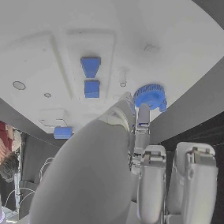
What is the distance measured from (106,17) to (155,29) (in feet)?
0.18

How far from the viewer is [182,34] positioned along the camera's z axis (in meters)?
0.10

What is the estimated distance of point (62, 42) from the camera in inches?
4.28

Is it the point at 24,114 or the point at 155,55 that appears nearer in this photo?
the point at 155,55

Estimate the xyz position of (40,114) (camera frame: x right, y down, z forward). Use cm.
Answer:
(-17.3, -0.1, 22.8)

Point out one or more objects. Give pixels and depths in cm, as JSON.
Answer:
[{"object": "blue gear", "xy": [148, 95], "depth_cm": 18.8}]

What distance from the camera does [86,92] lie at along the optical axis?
0.15m

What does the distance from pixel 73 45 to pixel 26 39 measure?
5.7cm

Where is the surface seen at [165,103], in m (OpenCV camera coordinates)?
(0.109, -0.017, 0.208)

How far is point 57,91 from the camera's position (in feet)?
0.56

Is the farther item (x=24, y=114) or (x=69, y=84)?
(x=24, y=114)

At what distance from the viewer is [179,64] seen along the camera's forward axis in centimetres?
14.2

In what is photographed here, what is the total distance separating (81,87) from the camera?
16.9 centimetres

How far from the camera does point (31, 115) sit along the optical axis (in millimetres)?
244

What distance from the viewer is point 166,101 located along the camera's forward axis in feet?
0.69

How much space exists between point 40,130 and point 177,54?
1.619 feet

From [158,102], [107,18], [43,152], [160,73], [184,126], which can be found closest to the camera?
[107,18]

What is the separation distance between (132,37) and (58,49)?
3.38 inches
